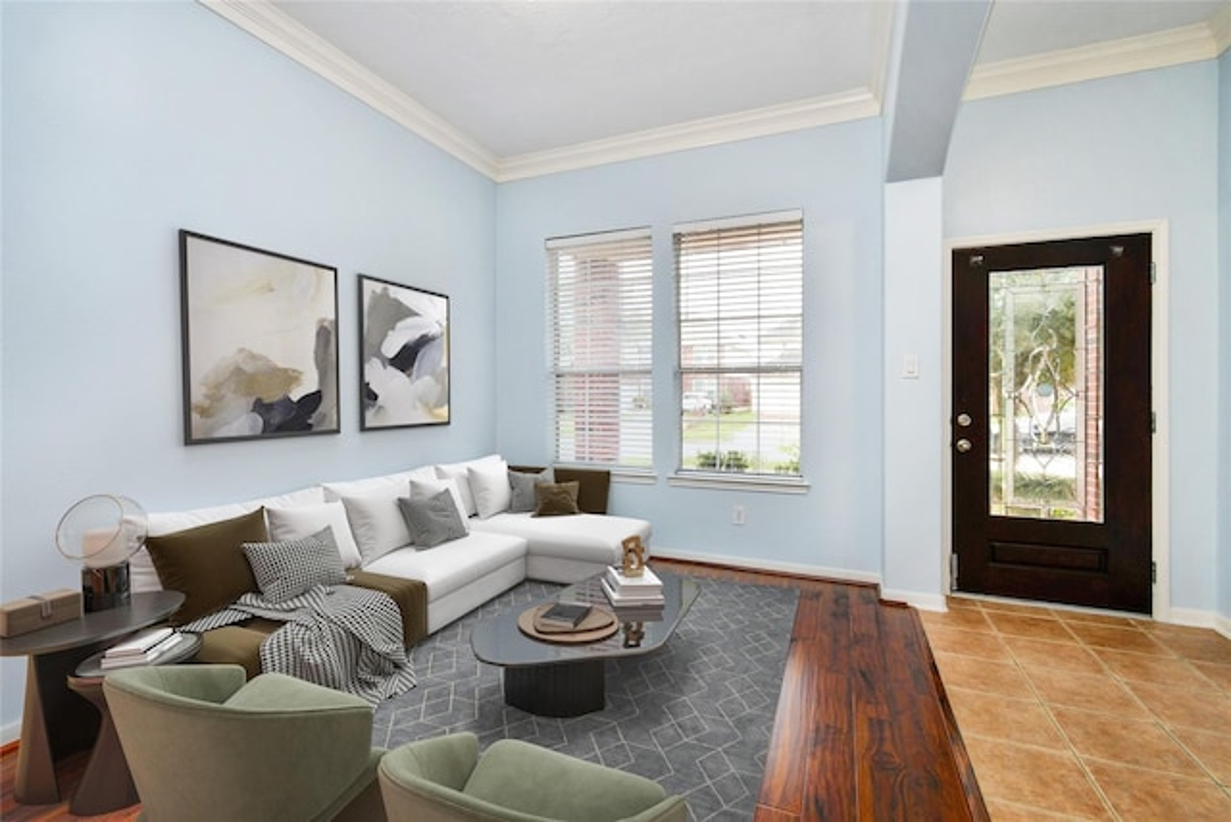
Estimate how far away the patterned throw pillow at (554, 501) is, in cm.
432.0
